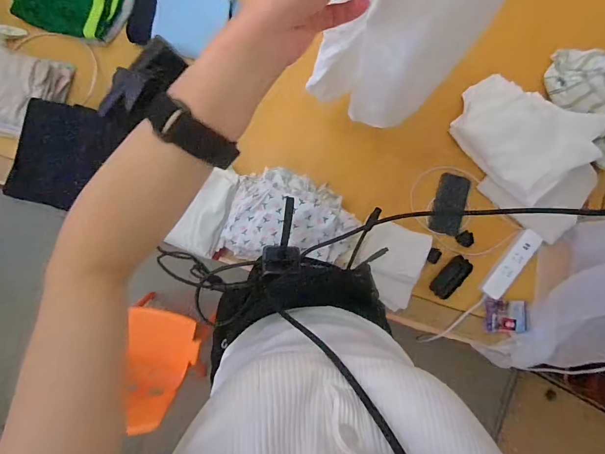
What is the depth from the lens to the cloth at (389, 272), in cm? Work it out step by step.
Opposite edges: (420, 232), (388, 309)
Actual size parallel to the image plane ≈ 19.9 cm
Size in pixels = sqrt((420 - 388)^2 + (309 - 232)^2) = 83 px
Focal length ≈ 350 px
Distance from the camera = focal length * actual size / size in pixels = 350 * 19.9 / 83 = 83.9 cm
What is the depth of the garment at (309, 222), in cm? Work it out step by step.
Opposite edges: (224, 224), (360, 224)
Actual size parallel to the image plane ≈ 31.3 cm
Size in pixels = 360 - 224 = 136 px
Distance from the camera = focal length * actual size / size in pixels = 350 * 31.3 / 136 = 80.6 cm
